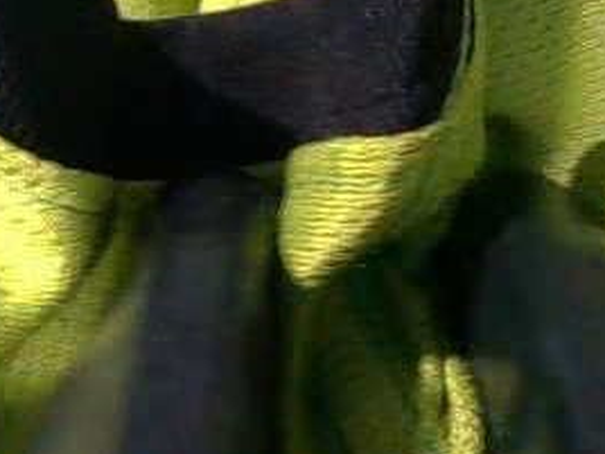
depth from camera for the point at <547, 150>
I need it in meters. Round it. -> 0.10 meters
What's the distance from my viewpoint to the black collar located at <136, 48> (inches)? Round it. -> 3 inches
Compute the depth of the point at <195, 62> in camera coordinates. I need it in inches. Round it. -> 3 inches
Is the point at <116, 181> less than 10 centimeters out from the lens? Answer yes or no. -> yes
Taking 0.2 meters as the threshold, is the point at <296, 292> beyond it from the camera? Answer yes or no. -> no
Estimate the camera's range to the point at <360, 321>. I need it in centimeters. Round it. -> 8 centimeters
